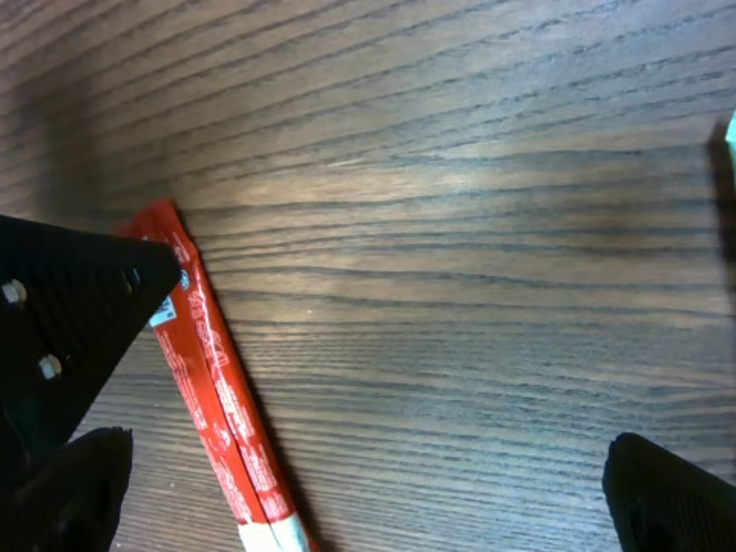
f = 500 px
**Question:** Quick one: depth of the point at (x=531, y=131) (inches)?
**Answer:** 5.3

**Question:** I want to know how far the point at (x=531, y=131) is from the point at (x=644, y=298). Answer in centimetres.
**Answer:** 5.5

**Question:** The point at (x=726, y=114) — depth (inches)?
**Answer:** 4.7

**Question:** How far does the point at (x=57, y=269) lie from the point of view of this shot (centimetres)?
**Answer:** 13.8

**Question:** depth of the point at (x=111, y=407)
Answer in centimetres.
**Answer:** 21.8

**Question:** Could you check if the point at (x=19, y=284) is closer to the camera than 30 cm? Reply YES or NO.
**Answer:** YES.

